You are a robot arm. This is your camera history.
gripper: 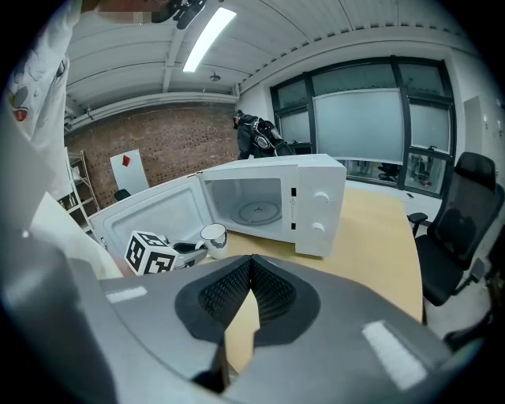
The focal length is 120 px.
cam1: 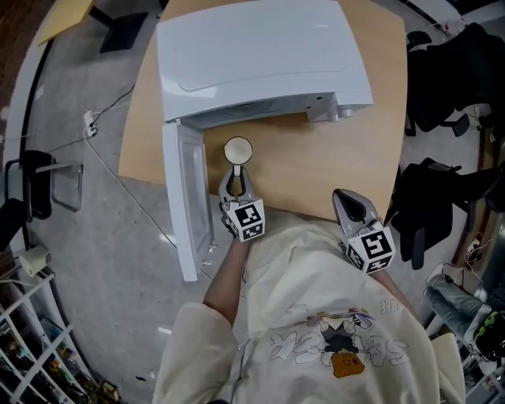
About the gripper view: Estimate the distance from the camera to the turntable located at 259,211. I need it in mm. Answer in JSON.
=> {"answer_mm": 510}
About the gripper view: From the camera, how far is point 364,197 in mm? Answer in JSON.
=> {"answer_mm": 543}
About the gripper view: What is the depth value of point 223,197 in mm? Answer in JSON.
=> {"answer_mm": 528}
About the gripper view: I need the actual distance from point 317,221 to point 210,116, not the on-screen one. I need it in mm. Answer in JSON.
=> {"answer_mm": 3465}
